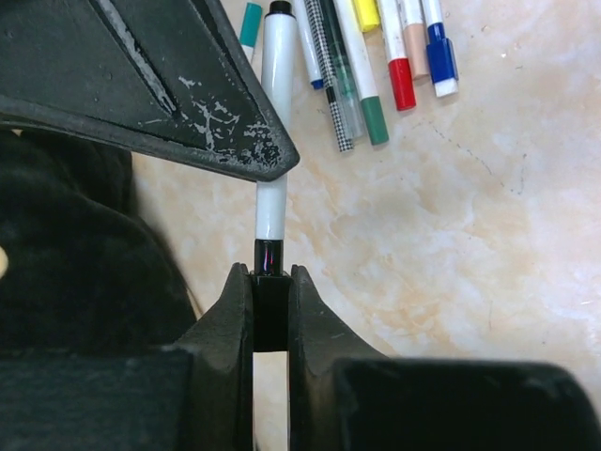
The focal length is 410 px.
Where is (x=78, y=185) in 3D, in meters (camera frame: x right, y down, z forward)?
(-0.200, -0.036, 0.351)

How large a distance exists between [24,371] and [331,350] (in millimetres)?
53

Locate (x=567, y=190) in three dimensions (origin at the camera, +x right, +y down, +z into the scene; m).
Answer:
(0.146, -0.019, 0.230)

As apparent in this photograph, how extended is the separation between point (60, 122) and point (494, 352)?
271 millimetres

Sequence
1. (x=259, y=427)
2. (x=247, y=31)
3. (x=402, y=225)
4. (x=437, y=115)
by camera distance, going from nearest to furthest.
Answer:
(x=437, y=115) < (x=402, y=225) < (x=247, y=31) < (x=259, y=427)

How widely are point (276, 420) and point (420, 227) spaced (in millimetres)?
227

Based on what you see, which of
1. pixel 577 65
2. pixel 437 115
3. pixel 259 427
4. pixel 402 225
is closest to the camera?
pixel 577 65

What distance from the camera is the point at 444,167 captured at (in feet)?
0.854

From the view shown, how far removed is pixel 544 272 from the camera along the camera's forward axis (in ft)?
0.796

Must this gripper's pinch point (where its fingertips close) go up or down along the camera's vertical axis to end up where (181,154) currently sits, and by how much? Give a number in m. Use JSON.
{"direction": "up", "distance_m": 0.038}

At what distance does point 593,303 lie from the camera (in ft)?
0.765

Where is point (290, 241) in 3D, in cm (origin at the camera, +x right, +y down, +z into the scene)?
(-0.9, 1.3, 33.0)

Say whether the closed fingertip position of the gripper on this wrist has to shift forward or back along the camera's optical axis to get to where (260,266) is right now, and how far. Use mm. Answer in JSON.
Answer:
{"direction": "back", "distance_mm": 22}

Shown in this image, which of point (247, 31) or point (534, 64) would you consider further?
point (247, 31)

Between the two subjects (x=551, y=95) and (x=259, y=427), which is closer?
(x=551, y=95)

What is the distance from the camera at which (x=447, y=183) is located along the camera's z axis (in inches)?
10.28

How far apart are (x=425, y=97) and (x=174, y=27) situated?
0.646 ft

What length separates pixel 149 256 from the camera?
0.372m

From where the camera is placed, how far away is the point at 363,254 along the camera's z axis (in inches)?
11.77

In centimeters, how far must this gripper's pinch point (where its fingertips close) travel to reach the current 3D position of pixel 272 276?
2.2

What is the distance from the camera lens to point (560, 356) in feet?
0.807

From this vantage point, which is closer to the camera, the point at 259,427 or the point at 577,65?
the point at 577,65

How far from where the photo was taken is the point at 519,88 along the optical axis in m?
0.233

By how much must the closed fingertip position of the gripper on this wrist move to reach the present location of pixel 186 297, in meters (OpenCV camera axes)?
(-0.102, 0.050, 0.238)

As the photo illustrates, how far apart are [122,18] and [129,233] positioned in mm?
299

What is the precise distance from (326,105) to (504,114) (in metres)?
0.115

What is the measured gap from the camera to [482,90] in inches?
9.55
